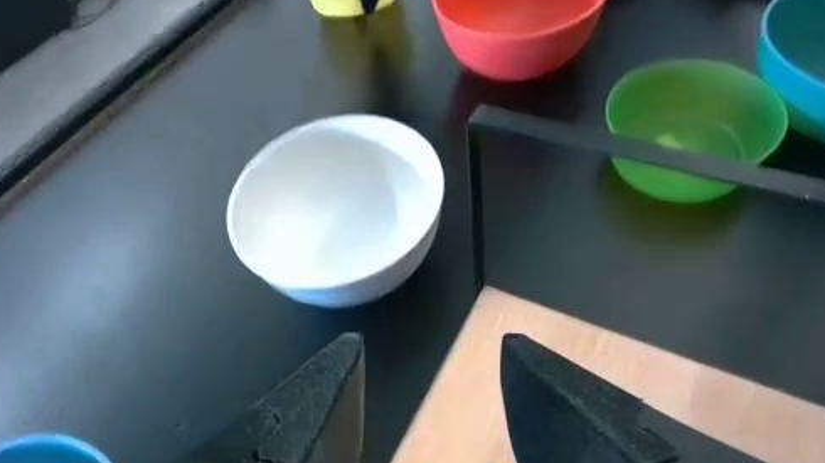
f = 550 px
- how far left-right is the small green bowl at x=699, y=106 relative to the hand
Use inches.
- Should be 9.5 in right.
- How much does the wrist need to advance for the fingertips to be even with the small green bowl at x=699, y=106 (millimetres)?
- Around 355 mm to go.
